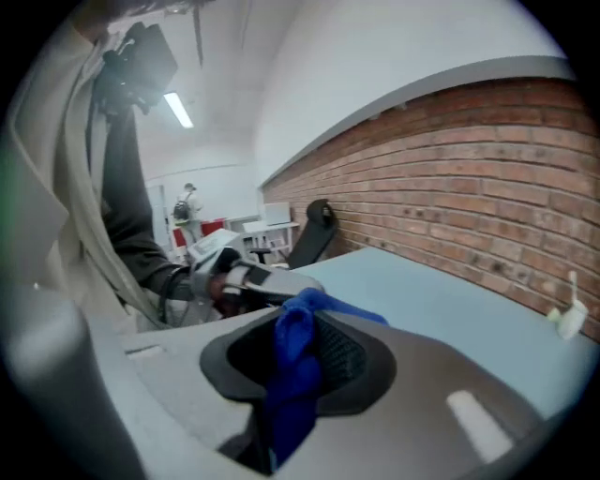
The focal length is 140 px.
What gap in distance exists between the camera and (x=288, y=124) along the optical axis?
1.139m

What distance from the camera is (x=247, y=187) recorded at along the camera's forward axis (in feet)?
10.967

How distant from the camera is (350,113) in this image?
0.525 metres

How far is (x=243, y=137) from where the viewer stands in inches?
117.91

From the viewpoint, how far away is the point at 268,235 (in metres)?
1.753

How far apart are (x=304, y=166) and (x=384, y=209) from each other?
96.2 cm

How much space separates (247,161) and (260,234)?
253.2 cm

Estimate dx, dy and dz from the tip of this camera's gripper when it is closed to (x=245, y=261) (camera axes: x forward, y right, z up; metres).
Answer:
(0.051, -0.057, 0.027)

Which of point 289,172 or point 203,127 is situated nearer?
point 289,172

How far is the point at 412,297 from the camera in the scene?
34.3cm

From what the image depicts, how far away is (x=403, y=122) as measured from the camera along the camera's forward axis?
426mm

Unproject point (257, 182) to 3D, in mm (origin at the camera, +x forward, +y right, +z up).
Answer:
(3011, -966, 1282)

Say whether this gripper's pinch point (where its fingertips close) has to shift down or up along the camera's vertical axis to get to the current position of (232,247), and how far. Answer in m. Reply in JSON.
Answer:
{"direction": "up", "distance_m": 0.042}

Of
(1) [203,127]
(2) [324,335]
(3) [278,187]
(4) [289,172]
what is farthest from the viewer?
(1) [203,127]

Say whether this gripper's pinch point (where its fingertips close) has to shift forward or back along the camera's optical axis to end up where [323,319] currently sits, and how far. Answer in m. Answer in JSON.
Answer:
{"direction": "back", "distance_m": 0.020}

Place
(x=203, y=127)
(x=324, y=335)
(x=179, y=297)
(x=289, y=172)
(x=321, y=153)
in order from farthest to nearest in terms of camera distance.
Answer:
(x=203, y=127), (x=289, y=172), (x=321, y=153), (x=179, y=297), (x=324, y=335)

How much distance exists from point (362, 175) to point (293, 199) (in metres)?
1.055

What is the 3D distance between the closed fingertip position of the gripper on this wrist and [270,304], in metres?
0.045

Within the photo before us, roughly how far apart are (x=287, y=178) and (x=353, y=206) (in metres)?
1.224

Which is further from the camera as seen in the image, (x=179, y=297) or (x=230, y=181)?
(x=230, y=181)

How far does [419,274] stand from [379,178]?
47.9 centimetres

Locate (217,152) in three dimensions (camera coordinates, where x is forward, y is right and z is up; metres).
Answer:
(2.895, -2.049, 2.141)

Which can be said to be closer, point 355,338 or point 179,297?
point 355,338

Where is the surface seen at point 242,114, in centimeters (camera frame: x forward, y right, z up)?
(246.3, -130.0, 279.7)

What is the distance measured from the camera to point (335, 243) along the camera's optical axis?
1.068 meters

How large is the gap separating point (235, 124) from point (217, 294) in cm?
414.3

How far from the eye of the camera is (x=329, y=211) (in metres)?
0.965
